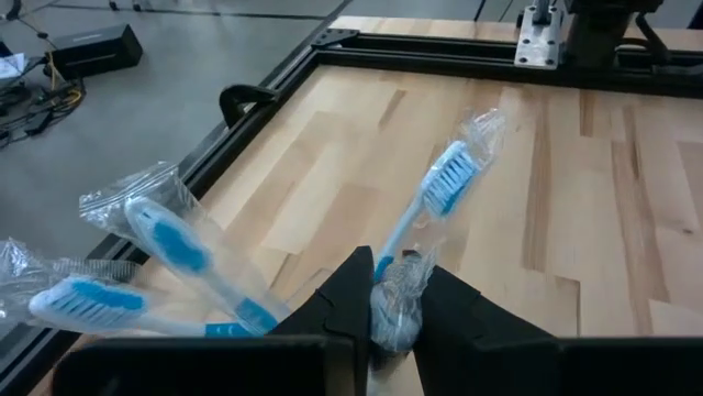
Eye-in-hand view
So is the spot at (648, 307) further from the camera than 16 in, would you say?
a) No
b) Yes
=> a)
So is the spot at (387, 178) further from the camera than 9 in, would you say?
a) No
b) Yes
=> b)
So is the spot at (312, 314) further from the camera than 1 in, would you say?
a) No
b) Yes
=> b)
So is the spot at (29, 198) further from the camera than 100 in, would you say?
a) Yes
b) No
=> b)
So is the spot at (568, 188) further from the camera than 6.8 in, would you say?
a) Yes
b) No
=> a)
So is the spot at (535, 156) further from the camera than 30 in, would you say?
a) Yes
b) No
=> b)
